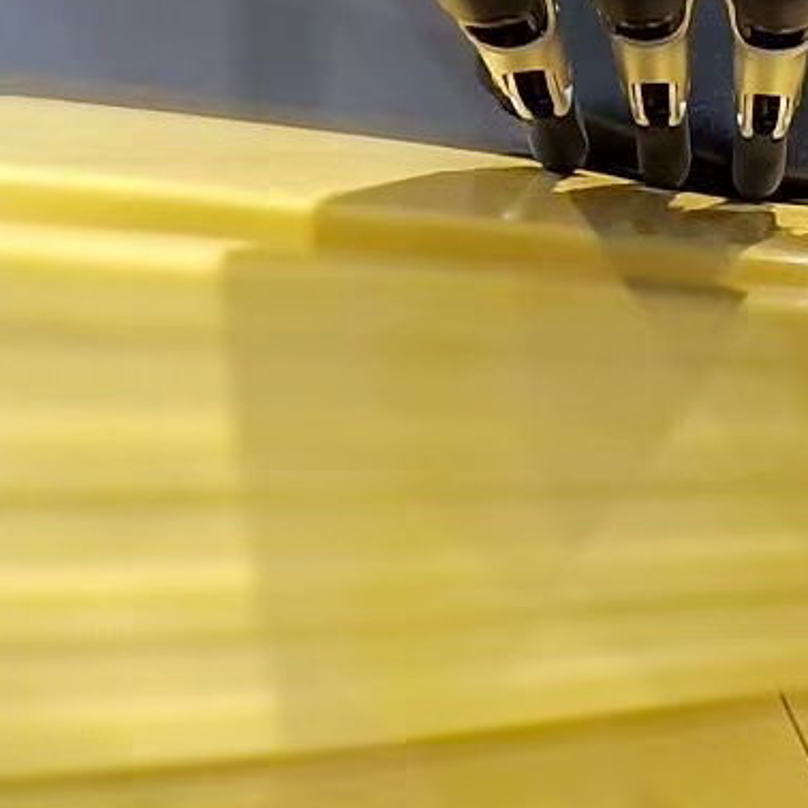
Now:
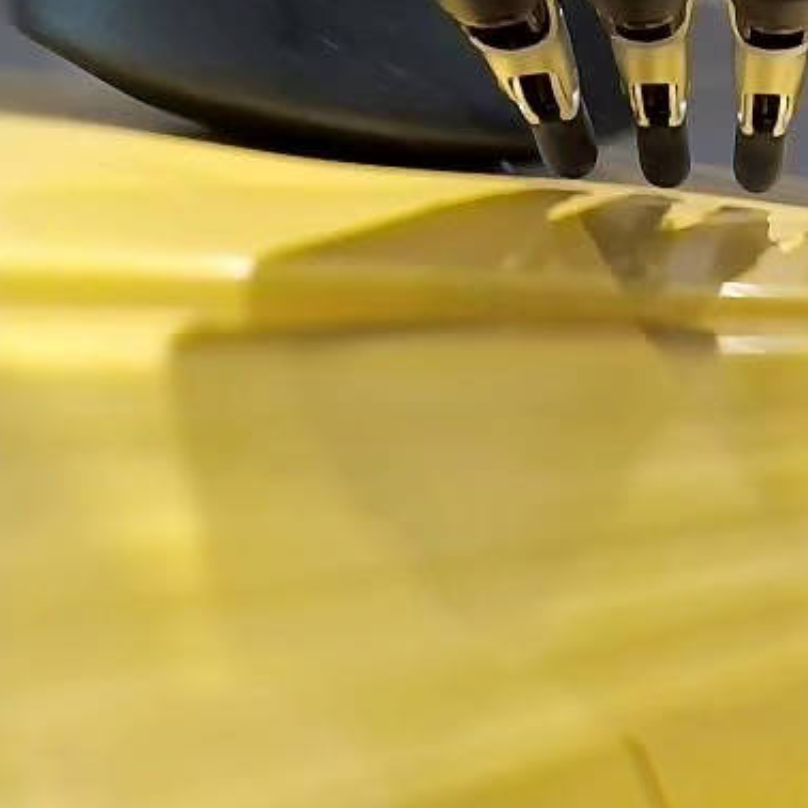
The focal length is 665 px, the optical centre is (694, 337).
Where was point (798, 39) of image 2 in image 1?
on the gripper
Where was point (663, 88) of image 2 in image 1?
on the gripper
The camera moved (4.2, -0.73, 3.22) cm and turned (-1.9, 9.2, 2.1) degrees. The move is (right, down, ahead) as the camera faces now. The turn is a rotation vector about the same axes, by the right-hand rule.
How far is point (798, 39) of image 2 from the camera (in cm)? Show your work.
In image 1: it moves with the camera, so can't triangulate
Depth ≈ 13.5 cm
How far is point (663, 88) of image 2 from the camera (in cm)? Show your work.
In image 1: it moves with the camera, so can't triangulate
Depth ≈ 15.7 cm
